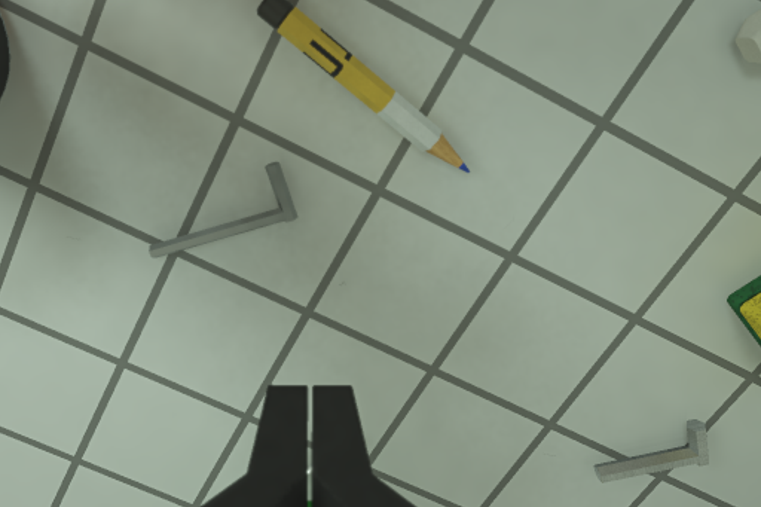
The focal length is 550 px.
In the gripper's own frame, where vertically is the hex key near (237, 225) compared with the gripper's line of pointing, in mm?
20 mm up
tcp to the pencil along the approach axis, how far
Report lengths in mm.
roughly 73 mm
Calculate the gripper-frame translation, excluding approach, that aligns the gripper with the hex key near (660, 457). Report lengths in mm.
147 mm to the right, 82 mm down
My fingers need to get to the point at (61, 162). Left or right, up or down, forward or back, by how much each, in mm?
91 mm to the left, 42 mm up, 85 mm forward
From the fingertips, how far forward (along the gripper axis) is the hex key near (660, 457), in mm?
roughly 79 mm
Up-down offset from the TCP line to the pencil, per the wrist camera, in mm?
74 mm up
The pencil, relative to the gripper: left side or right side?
right
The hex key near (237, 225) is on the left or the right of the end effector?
left
